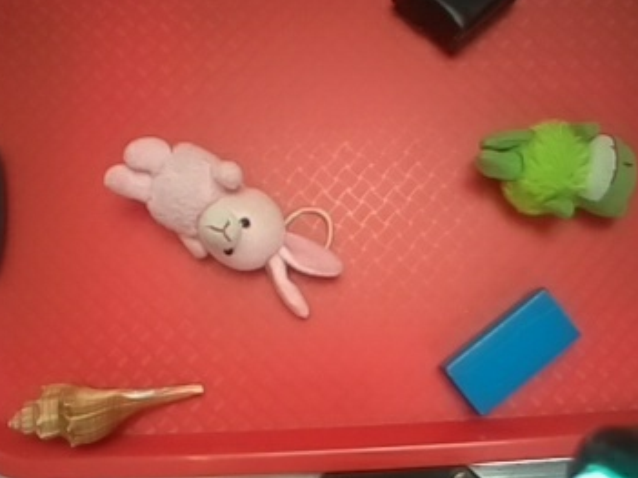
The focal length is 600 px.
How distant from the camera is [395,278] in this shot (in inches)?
11.67

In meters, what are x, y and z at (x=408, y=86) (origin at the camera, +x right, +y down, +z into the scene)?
(0.045, -0.078, 0.312)

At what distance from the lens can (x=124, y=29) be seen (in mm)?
323

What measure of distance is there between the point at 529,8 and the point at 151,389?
0.897 ft

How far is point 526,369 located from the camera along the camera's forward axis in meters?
0.27

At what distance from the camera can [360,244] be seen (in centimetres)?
30.0

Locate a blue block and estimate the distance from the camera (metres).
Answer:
(511,349), 0.275 metres

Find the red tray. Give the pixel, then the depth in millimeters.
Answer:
(344, 453), 274 millimeters

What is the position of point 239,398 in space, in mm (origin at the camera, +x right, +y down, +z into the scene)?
(-40, 79, 294)

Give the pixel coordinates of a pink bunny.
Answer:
[209,217]

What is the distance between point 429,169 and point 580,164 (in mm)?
73

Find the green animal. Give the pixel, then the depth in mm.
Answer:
(560,168), 265 mm

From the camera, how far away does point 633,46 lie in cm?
30.9

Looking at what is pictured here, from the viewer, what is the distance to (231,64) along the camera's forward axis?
316 mm

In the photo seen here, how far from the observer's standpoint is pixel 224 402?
29.4cm

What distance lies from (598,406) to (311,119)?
8.03 inches

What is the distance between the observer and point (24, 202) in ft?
1.02

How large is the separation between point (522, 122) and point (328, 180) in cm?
10.4
